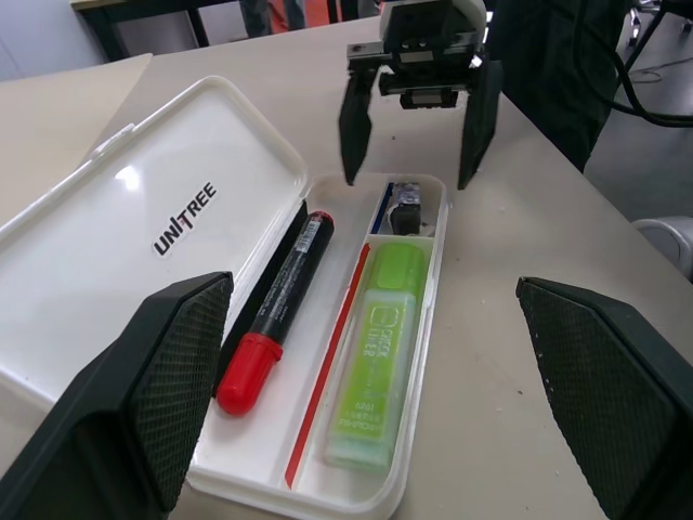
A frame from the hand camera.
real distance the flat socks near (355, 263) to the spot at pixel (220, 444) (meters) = not found
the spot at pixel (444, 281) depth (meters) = 0.225
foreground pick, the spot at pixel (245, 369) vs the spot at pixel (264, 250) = spot at pixel (245, 369)
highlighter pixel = (381, 351)
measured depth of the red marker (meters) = 0.203
